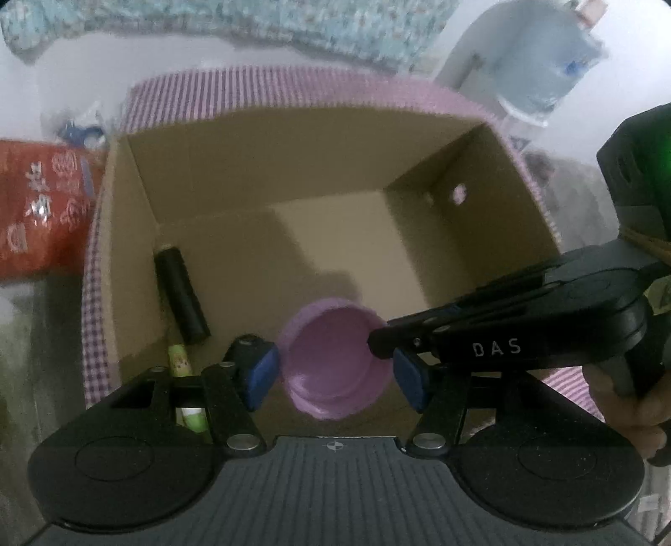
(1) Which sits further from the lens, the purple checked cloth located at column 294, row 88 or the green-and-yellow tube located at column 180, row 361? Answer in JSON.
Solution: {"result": "purple checked cloth"}
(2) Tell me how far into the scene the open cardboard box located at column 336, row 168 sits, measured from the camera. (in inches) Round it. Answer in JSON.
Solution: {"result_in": 10}
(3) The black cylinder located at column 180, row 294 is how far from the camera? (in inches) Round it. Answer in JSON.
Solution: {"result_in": 8}
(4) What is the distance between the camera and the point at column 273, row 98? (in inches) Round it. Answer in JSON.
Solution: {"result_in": 13}
